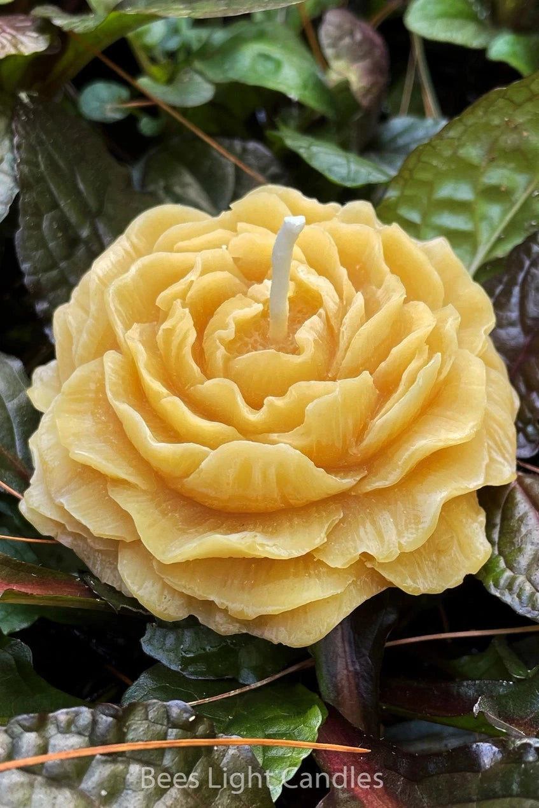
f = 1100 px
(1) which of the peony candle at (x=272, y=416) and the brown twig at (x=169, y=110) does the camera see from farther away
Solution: the brown twig
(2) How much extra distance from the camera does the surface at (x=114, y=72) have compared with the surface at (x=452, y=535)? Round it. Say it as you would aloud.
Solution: ten centimetres
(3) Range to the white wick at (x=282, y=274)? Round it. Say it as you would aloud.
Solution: eighteen centimetres
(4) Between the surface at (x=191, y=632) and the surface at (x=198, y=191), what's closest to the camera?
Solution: the surface at (x=191, y=632)
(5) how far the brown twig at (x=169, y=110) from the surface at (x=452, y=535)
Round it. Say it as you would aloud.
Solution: twelve centimetres
